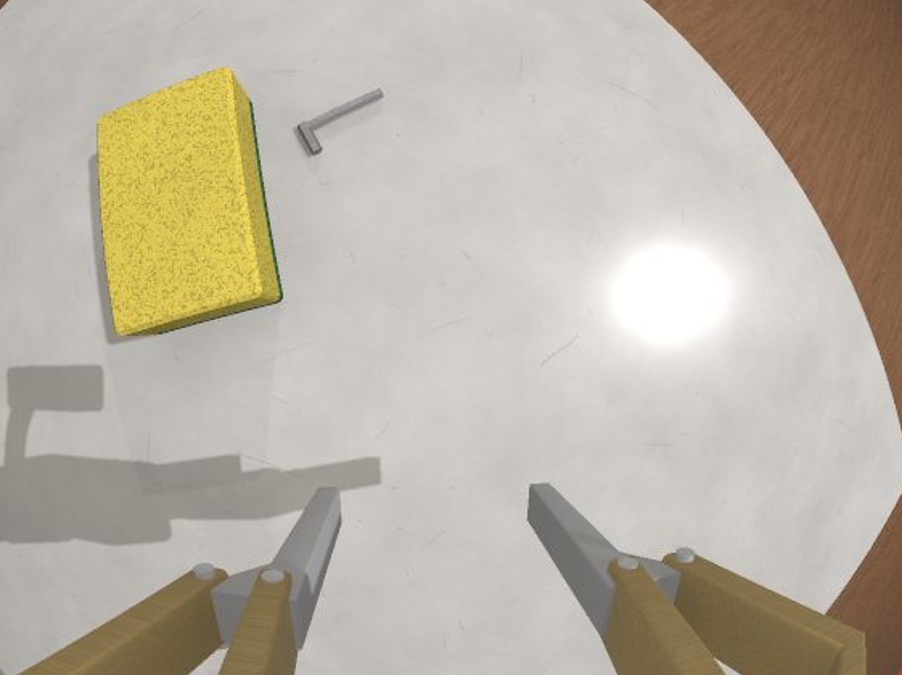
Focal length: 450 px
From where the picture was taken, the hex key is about 0.189 meters away.
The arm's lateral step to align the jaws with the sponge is 0.100 meters left.
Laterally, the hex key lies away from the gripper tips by 0.046 meters left.
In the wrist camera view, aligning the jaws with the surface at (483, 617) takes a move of 0.034 meters right and 0.102 meters down.
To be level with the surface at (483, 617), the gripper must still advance 0.073 meters.
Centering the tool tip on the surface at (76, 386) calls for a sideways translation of 0.193 meters left.
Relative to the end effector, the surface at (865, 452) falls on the right.
